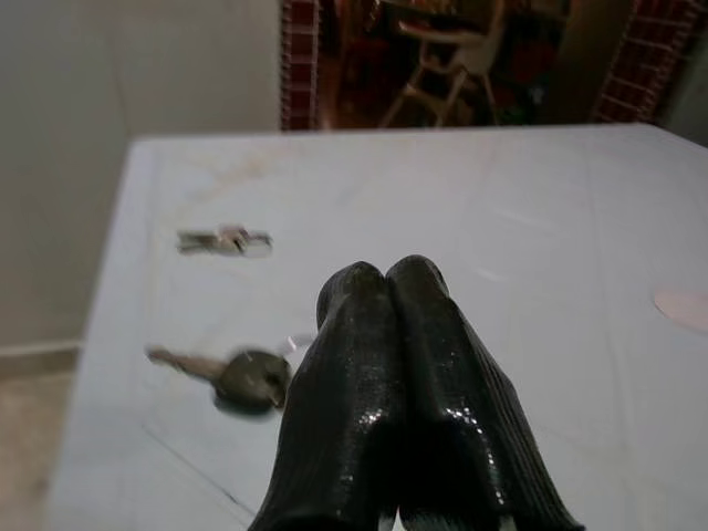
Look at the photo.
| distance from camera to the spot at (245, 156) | 0.49 m. |
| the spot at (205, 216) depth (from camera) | 0.37 m. |
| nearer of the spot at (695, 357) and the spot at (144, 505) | The spot at (144, 505). |
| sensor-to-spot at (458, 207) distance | 0.42 m. |
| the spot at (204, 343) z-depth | 0.26 m. |
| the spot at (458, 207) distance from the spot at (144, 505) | 0.34 m. |
